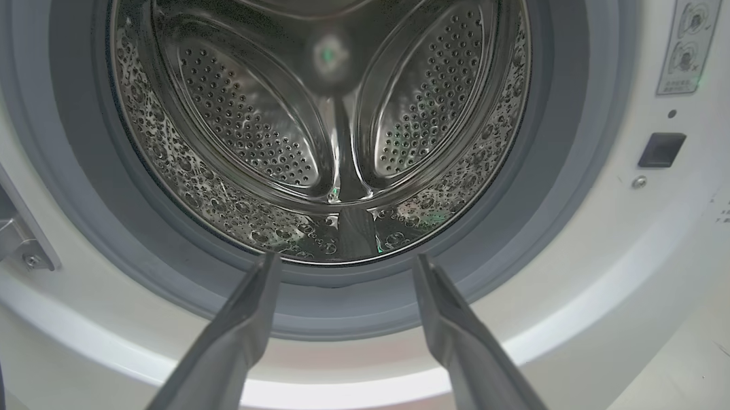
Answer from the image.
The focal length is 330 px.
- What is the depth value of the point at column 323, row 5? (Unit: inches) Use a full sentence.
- The distance from the camera to the point at column 323, row 5 is 17.2in.
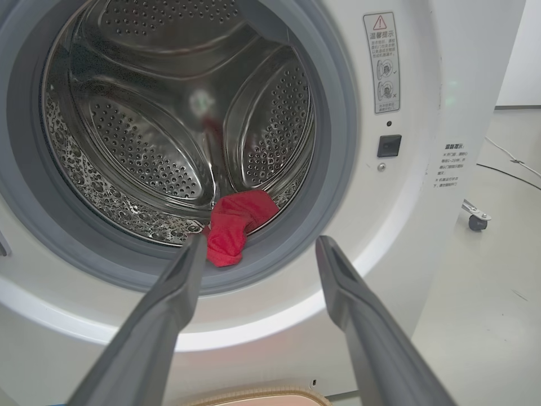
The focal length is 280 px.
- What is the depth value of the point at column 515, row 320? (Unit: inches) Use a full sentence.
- The distance from the camera to the point at column 515, row 320 is 24.4in.
